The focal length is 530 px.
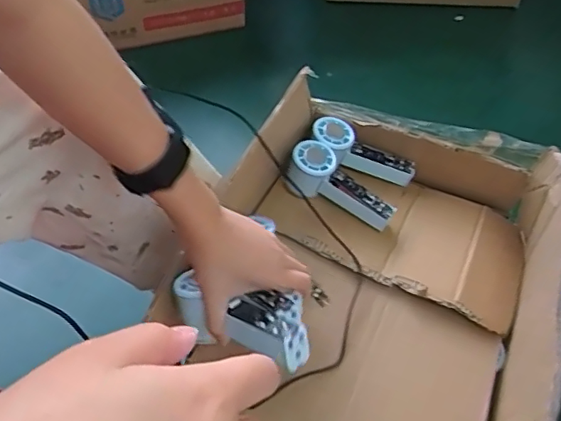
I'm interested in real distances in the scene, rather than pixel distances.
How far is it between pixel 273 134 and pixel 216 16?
1.963 feet

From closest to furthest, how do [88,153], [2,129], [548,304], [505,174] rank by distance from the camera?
[2,129]
[88,153]
[548,304]
[505,174]

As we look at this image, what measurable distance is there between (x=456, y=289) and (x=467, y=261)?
3.9 cm

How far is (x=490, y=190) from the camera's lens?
73.2 centimetres

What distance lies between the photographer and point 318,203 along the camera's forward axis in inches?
28.17

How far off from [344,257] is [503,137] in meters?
0.247

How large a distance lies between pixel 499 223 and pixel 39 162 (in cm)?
56.0

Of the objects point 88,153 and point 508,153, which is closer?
point 88,153

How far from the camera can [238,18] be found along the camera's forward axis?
3.957ft

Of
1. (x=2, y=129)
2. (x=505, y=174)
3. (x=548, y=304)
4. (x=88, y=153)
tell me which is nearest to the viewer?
(x=2, y=129)

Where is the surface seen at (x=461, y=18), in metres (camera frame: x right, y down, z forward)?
(0.458, -0.484, 1.349)

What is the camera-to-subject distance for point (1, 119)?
0.388 meters

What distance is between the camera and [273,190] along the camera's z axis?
701 millimetres

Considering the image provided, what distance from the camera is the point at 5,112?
0.388 m

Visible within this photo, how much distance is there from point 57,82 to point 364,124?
477 millimetres

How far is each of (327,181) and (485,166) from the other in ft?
0.693

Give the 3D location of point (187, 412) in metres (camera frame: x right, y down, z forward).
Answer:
(-0.027, 0.058, 0.155)

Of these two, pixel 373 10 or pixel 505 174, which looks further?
pixel 373 10

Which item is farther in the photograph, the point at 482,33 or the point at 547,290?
the point at 482,33

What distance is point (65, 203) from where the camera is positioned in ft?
1.627

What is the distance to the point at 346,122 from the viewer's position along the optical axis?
0.738 m

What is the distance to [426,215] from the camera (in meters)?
0.702

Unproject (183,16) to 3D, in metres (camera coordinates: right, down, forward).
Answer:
(-0.211, -0.423, 1.165)
